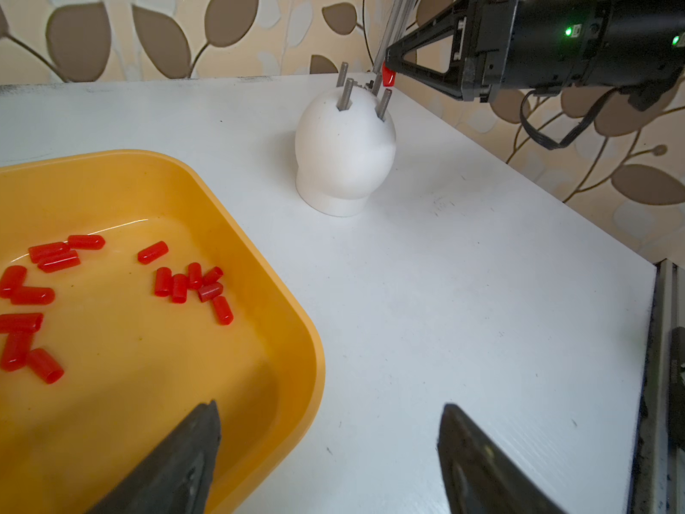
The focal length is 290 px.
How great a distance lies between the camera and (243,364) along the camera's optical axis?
212mm

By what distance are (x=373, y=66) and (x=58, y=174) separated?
77.4 centimetres

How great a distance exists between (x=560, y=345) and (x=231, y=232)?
364mm

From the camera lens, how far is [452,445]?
0.283 feet

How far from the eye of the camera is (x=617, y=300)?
0.423 metres

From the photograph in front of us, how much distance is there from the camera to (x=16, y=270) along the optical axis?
19.7 centimetres

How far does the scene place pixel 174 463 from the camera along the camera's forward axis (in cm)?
6.7

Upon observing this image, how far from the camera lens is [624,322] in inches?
15.56

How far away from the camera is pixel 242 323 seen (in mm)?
230

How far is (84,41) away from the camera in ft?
1.190

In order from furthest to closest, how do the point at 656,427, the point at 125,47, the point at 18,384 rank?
the point at 125,47 → the point at 656,427 → the point at 18,384

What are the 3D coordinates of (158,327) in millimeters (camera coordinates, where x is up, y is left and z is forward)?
(-50, 139, 210)

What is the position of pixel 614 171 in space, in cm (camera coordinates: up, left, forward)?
(15.1, -51.0, 56.5)

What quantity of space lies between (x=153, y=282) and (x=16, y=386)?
0.309 feet

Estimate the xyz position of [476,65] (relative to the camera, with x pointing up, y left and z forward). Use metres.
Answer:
(0.143, -0.106, 0.234)

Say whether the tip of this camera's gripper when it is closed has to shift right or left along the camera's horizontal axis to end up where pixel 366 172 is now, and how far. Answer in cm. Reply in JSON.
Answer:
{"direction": "right", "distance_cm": 3.0}

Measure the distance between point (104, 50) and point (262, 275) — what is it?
432 millimetres

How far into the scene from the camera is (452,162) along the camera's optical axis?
0.548 metres

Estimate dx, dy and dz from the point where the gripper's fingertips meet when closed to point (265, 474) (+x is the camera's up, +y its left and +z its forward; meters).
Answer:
(-0.042, 0.030, 0.032)

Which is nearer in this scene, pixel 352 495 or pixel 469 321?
pixel 352 495

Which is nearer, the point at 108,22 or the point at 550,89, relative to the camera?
the point at 550,89

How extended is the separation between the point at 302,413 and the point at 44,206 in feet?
0.782

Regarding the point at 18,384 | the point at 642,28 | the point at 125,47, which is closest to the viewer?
the point at 18,384

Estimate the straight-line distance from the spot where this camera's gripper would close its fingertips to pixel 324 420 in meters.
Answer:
0.130

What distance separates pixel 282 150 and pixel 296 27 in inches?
12.53

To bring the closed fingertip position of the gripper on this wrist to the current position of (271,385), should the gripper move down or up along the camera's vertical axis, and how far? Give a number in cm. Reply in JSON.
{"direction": "down", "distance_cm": 3.9}

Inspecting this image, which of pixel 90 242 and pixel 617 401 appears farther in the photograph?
pixel 617 401
